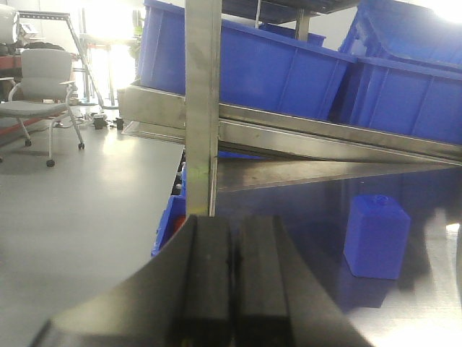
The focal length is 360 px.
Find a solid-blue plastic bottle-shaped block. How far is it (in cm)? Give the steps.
Position in the image: (377, 230)
Opposite edges: (371, 276), (383, 195)
Apparent span = √((383 - 371)² + (276 - 195)²) = 82 px
Real span ≈ 8.0 cm
Depth = focal length × real span / apparent span = 360 × 8.0 / 82 = 35.1 cm
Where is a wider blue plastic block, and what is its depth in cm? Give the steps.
Position in the image: (393, 97)
Opposite edges: (397, 133), (410, 64)
Apparent span = √((410 - 397)² + (133 - 64)²) = 70 px
Real span ≈ 14.4 cm
Depth = focal length × real span / apparent span = 360 × 14.4 / 70 = 74.1 cm
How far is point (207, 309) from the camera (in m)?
0.072
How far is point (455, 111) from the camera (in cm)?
76.7
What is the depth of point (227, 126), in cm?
67.7
